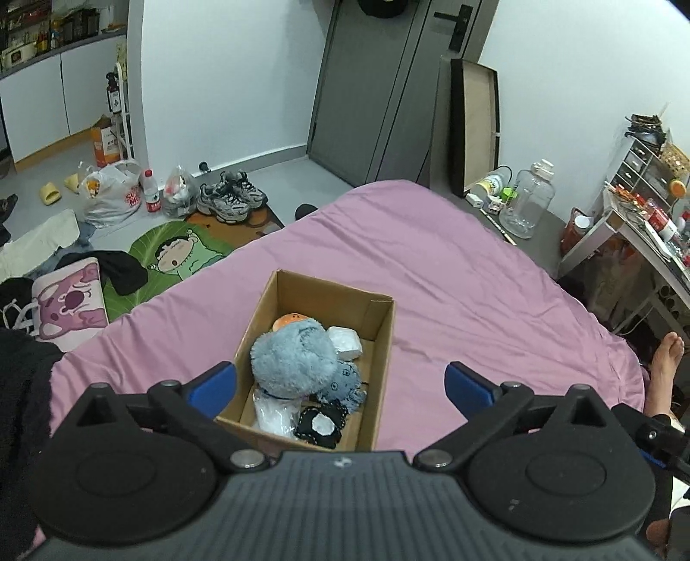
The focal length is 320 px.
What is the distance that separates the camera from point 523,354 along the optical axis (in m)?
0.476

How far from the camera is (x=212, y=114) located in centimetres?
116.9

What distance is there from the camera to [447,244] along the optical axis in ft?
2.088

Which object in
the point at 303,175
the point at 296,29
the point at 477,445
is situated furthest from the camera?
the point at 303,175

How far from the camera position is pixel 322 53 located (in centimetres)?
131.6

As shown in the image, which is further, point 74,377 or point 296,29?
point 296,29

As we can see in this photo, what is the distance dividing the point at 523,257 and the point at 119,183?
4.754 ft

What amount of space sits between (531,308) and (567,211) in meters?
0.667

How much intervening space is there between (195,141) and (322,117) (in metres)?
0.709

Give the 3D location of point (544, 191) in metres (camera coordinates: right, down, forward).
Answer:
(0.545, -0.260, 0.708)

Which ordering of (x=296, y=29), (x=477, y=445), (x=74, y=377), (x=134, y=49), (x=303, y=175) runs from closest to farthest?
(x=477, y=445) → (x=74, y=377) → (x=134, y=49) → (x=296, y=29) → (x=303, y=175)

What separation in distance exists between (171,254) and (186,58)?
2.561 feet

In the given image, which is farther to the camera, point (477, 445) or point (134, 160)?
point (134, 160)

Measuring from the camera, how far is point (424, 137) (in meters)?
1.228

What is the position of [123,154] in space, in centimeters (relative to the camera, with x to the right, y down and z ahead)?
(-111.3, -68.4, 125.6)

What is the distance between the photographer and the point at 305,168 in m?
1.677

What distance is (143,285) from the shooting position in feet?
3.171

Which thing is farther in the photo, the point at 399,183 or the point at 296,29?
the point at 296,29

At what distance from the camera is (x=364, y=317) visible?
41.8 centimetres

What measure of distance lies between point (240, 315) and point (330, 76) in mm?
1470

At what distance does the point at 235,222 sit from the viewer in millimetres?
1245

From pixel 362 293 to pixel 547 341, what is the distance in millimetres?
395

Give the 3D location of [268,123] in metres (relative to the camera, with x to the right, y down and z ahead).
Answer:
(-0.365, -0.825, 1.426)
